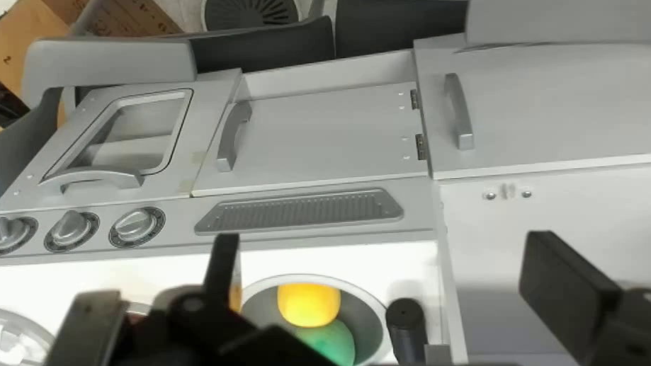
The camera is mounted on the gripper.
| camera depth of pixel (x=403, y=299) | 46.4cm. |
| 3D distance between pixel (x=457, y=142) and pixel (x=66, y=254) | 39.9cm. |
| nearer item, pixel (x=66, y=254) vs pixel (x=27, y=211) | Pixel (x=66, y=254). |
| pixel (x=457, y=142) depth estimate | 52.1cm. |
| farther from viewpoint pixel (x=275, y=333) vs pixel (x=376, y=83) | Pixel (x=376, y=83). |
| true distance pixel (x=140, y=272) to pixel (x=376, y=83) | 42.9cm. |
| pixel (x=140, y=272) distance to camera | 47.7cm. |
